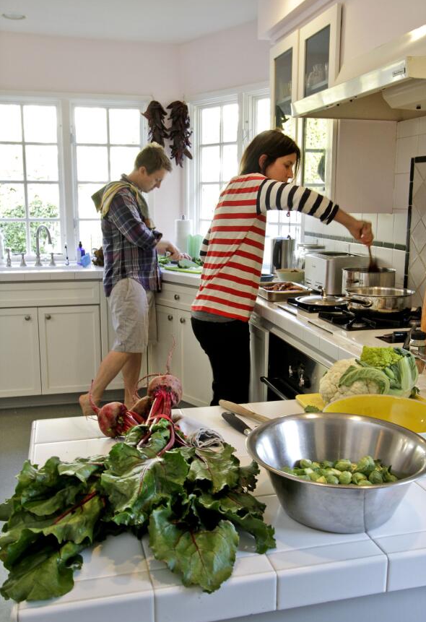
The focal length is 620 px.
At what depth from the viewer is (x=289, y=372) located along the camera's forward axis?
8.48ft

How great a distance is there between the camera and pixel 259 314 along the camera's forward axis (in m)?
2.92

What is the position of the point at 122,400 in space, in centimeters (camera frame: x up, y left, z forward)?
(-67, 67, 460)

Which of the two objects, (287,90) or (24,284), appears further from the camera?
(24,284)

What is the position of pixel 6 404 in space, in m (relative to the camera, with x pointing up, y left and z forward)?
(-0.65, 1.44, 4.33)

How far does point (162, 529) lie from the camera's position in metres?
0.85

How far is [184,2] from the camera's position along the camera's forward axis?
3935mm

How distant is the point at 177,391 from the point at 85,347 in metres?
3.07

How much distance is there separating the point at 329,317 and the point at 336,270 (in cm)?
54

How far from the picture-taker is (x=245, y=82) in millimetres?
4430

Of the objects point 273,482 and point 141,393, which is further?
point 141,393

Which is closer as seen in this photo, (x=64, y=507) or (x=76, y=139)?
(x=64, y=507)

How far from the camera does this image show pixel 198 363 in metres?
3.93

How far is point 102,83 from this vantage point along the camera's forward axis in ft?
15.8

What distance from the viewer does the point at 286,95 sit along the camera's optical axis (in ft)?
11.2

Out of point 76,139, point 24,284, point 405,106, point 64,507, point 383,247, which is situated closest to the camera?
point 64,507

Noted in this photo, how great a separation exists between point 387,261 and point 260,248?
71cm

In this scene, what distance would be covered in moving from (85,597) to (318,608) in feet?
1.13

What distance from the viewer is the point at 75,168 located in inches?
194

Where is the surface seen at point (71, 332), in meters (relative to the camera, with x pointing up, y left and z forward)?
(-0.15, 0.97, 4.27)

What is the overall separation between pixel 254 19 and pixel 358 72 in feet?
7.55

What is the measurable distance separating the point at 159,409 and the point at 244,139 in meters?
3.62

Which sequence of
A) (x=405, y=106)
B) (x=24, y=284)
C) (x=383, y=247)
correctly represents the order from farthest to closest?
(x=24, y=284) > (x=383, y=247) > (x=405, y=106)
